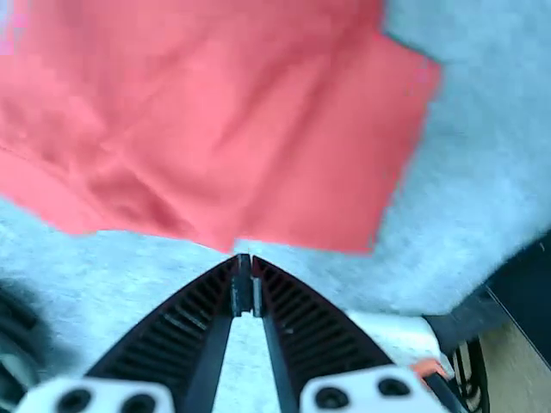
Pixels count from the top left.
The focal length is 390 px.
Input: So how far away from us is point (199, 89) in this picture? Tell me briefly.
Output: Along the camera's viewing axis, point (199, 89) is 18.3 cm out.
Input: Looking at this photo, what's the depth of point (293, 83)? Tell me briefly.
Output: Looking through the camera, point (293, 83) is about 18.8 cm away.
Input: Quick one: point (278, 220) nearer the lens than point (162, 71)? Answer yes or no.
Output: No.
